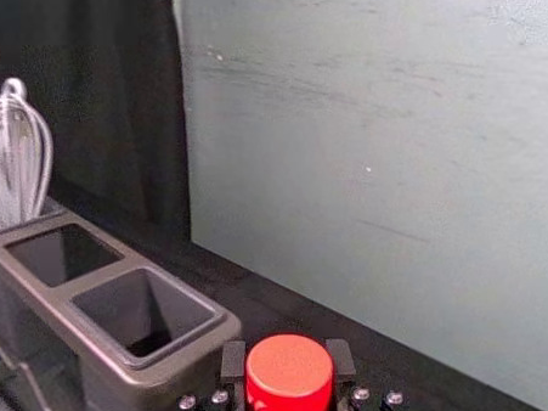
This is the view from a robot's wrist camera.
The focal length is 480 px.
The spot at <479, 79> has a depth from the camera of 25 in.
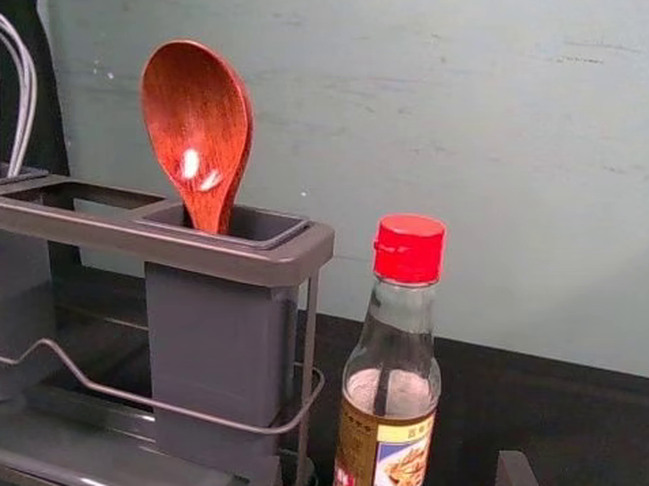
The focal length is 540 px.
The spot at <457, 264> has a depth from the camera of 31 in.
